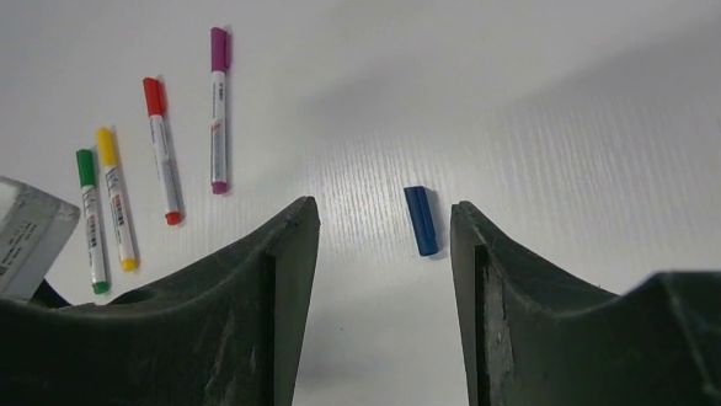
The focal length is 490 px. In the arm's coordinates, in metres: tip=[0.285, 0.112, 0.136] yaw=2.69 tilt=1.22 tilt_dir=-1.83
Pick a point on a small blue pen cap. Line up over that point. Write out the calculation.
Small blue pen cap: pixel (416, 192)
Spot straight below the gripper: (509, 244)
Error right in the image: about -0.050 m
Error up in the image: about 0.030 m
Image right, in the arm's axes = (cos(yaw), sin(yaw)) = (cos(2.69), sin(2.69)) = (-0.900, 0.436)
Image up, in the arm's axes = (-sin(yaw), cos(yaw)) = (-0.436, -0.900)
Move = error right * image right + error up * image up = -0.050 * (-0.900, 0.436) + 0.030 * (-0.436, -0.900) = (0.032, -0.049) m
Goal = tip + move = (0.285, 0.112) + (0.032, -0.049) = (0.317, 0.063) m
Distance to move = sqrt(0.032^2 + (-0.049)^2) = 0.059 m
Already lined up (within 0.02 m)? 0.059 >= 0.02, so no
